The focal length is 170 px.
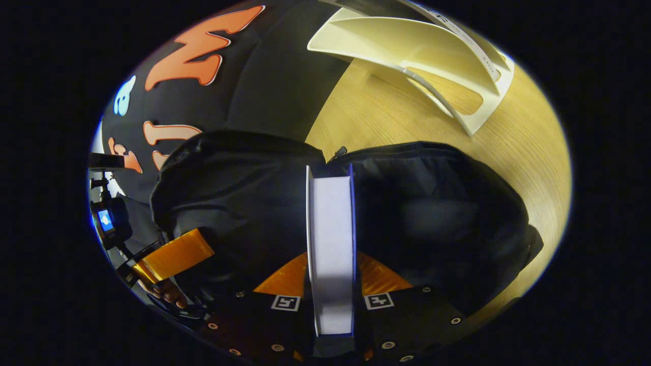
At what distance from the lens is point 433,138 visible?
0.638 ft

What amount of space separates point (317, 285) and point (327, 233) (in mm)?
47

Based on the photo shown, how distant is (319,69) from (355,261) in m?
0.55

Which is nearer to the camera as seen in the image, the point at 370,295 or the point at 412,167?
the point at 370,295

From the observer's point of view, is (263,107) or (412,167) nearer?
(412,167)

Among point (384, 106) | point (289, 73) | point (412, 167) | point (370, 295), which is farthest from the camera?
point (289, 73)

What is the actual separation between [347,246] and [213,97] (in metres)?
0.56

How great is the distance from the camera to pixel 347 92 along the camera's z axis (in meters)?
0.39

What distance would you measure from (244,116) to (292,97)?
0.578 feet

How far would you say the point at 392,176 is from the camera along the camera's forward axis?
0.19 meters

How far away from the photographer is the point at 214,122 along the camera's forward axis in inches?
16.16

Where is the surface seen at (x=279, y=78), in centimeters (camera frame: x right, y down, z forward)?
(-14.2, -37.3, 37.0)

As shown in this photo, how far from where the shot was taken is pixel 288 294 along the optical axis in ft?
0.23

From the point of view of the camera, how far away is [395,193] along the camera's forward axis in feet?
0.61

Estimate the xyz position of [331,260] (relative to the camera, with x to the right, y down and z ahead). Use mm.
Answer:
(4, 58, 103)

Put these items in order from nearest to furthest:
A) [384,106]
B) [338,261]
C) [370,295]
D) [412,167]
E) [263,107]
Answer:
[370,295] < [338,261] < [412,167] < [384,106] < [263,107]

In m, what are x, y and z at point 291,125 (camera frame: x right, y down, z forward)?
(-0.131, -0.262, 0.565)

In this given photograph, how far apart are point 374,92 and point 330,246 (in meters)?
0.36

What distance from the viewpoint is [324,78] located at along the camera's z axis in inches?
16.54

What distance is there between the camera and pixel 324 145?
0.50 m

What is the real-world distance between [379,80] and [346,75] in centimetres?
18.0

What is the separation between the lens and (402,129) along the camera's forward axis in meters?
0.24
